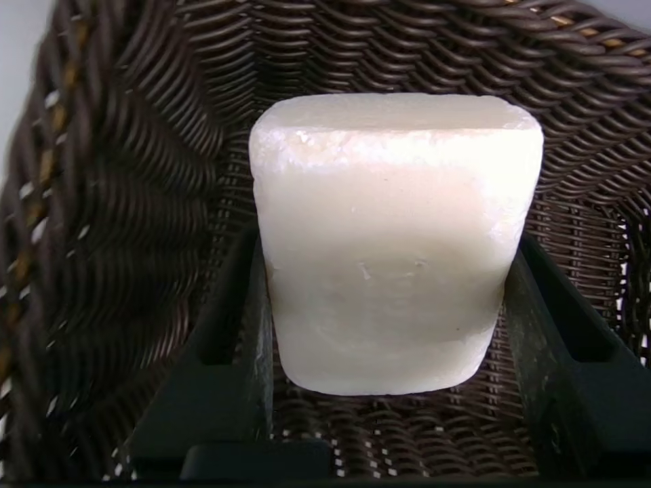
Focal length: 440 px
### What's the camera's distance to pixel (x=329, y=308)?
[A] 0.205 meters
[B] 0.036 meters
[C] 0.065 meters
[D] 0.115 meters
[D] 0.115 meters

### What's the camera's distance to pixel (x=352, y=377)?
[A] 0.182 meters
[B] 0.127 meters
[B] 0.127 meters

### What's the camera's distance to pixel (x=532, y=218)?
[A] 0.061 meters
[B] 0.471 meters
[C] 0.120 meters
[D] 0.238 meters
[D] 0.238 meters

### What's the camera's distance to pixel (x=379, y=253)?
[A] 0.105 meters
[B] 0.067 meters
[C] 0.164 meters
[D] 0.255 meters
[A] 0.105 meters

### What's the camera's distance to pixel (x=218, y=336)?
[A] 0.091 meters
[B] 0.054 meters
[A] 0.091 meters

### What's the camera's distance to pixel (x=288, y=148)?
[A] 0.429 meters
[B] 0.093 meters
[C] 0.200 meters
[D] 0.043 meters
[B] 0.093 meters

